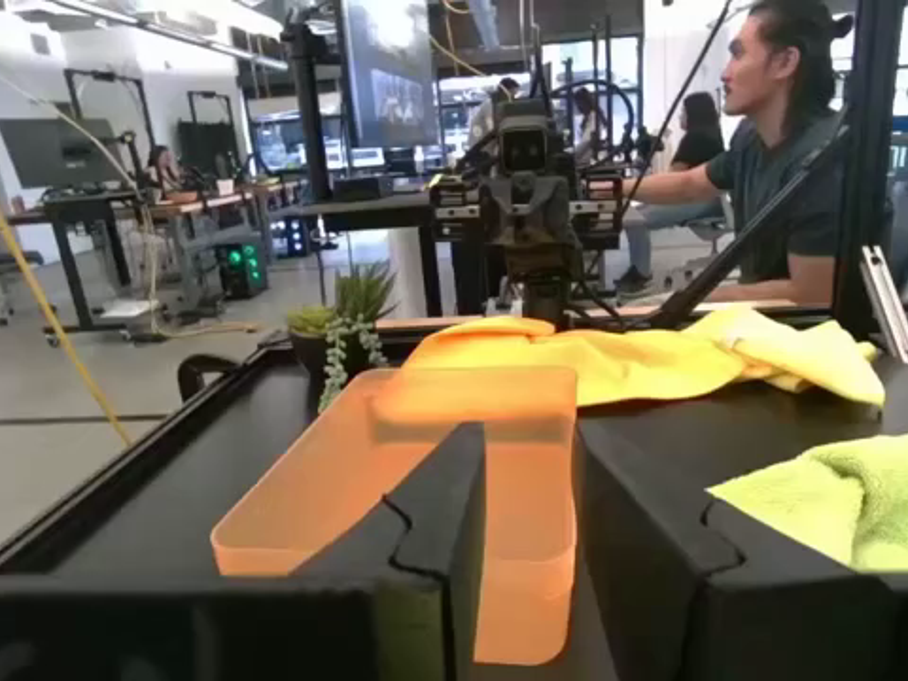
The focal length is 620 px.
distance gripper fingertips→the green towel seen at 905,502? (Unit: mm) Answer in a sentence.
Measured at the fingertips, my distance to the green towel seen at 905,502 is 361 millimeters.
